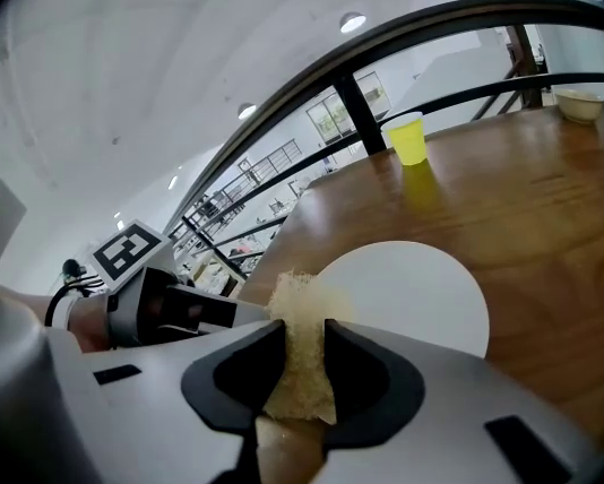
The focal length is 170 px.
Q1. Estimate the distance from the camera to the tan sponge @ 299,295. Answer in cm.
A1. 11.3 centimeters

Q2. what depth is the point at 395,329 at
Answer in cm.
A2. 11.2 centimeters

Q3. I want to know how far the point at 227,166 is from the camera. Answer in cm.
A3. 71.1 centimeters

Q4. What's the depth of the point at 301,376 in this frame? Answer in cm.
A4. 10.1 centimeters

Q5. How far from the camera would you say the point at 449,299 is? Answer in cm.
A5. 10.0 centimeters

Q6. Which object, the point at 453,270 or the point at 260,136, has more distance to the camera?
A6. the point at 260,136

